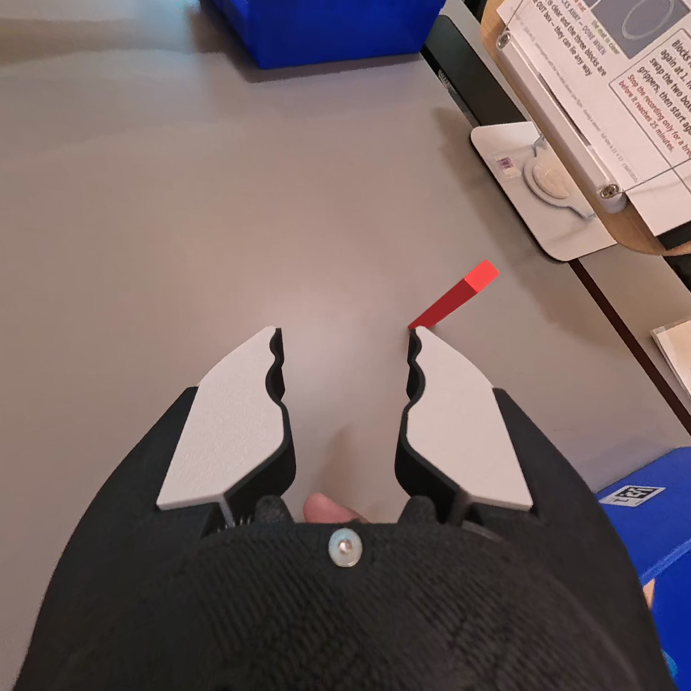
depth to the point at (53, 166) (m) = 0.251
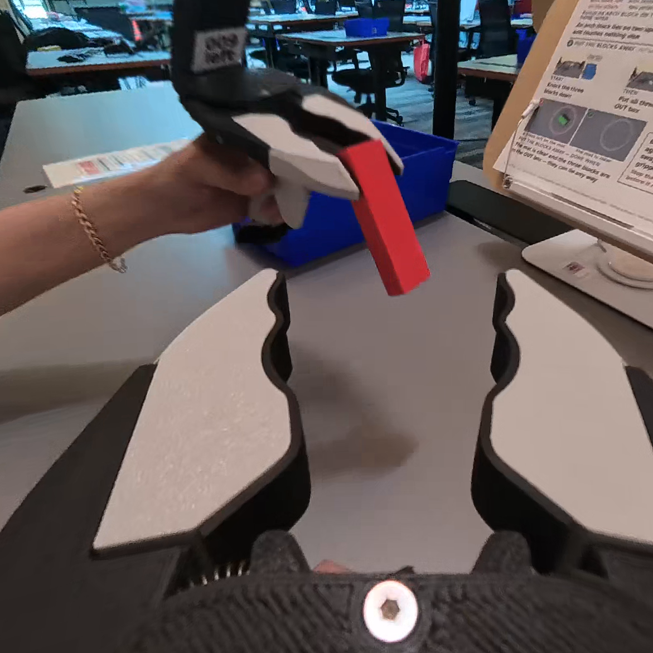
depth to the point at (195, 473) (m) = 0.074
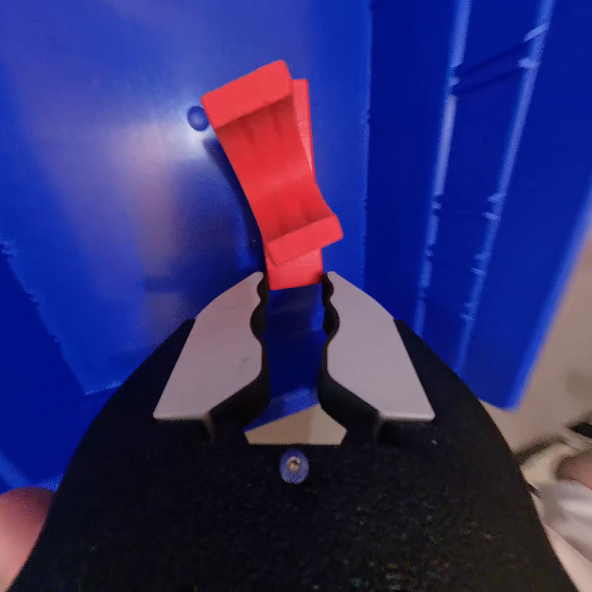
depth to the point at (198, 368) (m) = 0.074
